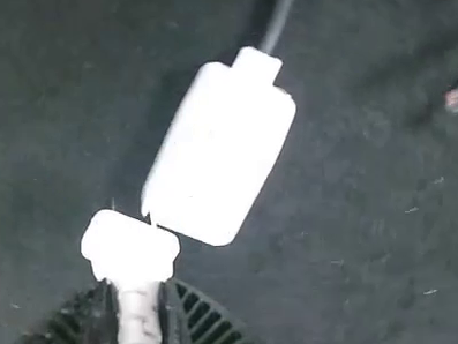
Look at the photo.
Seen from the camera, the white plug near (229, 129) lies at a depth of fifteen centimetres.
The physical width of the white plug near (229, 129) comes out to three centimetres.
